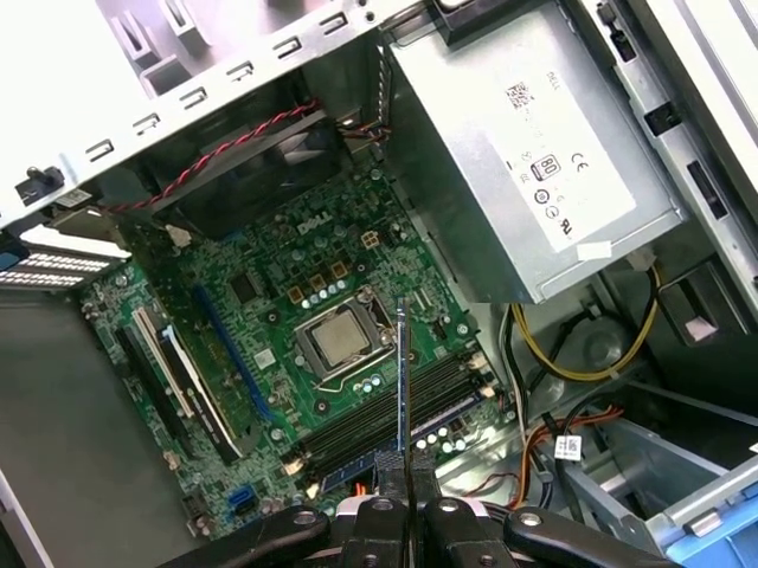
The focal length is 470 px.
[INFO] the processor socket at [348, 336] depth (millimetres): 342
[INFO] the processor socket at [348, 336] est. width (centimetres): 6.6
